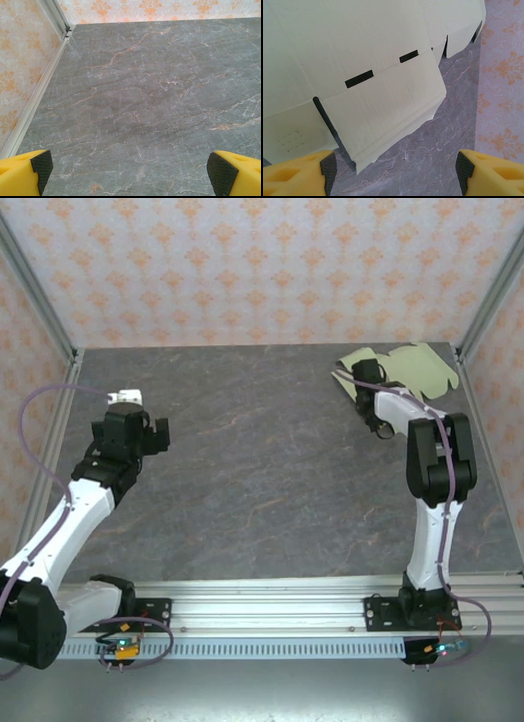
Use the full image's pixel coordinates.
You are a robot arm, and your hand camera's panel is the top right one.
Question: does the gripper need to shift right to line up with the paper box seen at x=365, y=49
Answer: no

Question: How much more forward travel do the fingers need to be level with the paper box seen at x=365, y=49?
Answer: That'd be 3.4 cm.

